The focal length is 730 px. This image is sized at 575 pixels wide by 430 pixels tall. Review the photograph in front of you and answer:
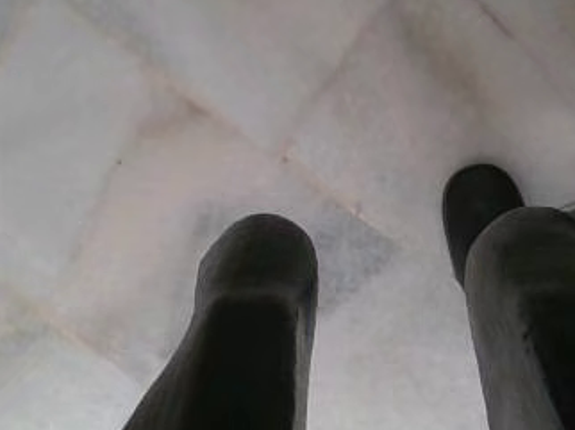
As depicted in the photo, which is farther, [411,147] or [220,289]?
[411,147]

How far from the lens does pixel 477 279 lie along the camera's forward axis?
9.7cm

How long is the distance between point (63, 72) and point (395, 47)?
11.04 inches

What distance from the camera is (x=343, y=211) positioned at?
1.977 ft

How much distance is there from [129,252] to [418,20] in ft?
1.022

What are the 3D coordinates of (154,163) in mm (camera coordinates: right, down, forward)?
(-111, -44, 626)

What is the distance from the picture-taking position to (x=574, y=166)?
0.567 m

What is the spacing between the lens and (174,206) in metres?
0.627

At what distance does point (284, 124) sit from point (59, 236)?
0.222 meters

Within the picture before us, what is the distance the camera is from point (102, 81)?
0.625 metres

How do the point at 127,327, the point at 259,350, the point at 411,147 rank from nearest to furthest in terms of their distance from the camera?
the point at 259,350
the point at 411,147
the point at 127,327

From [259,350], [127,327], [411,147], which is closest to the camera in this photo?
[259,350]

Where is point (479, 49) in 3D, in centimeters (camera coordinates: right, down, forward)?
(15.3, -13.3, 57.0)

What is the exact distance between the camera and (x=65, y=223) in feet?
2.123

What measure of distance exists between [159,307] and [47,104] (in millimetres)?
199

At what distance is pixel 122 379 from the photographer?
0.655 metres

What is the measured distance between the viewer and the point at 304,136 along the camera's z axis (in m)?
0.601

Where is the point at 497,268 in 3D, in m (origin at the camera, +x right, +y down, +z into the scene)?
(0.025, 0.006, 0.086)

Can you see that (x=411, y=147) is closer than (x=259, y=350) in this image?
No

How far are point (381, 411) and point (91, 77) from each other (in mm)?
374

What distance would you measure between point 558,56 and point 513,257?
527 millimetres

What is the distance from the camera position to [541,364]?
6.7 cm

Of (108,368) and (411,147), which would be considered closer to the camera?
(411,147)
